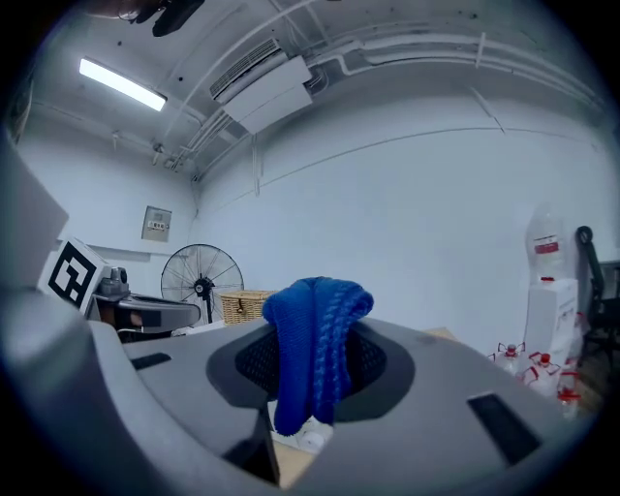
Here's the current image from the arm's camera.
Query: closest to cam between the spot at pixel (x=392, y=201) and the spot at pixel (x=271, y=122)?
Result: spot at pixel (x=392, y=201)
Query: Depth reading at the spot at pixel (x=280, y=219)? [centimeters] Round it. Just the number.
Result: 143
Query: Is the gap between the camera and the spot at pixel (x=417, y=326) smaller than 140 cm? Yes or no?
Result: yes
